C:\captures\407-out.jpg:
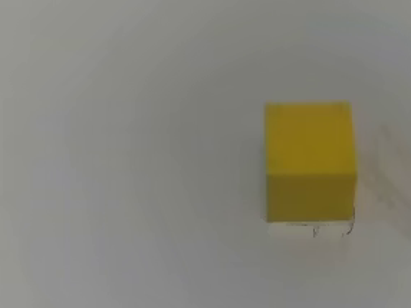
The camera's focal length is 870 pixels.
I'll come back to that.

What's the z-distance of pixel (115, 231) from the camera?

39.8 cm.

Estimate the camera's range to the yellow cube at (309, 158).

36.4 cm.

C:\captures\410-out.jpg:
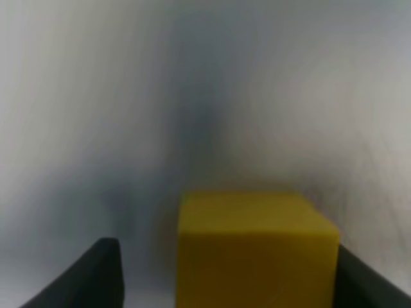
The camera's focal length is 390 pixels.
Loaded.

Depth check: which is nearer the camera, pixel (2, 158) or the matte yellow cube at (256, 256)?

The matte yellow cube at (256, 256).

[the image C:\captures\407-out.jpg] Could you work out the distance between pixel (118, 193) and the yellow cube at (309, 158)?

9.7 cm.

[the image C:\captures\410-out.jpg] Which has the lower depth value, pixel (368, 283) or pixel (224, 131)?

Pixel (368, 283).

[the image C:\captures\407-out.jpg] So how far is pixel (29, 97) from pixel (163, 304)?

13.5 cm.

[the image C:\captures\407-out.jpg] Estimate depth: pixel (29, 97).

44.8 cm.

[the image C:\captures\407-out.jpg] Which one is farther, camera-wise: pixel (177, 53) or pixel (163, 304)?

Pixel (177, 53).

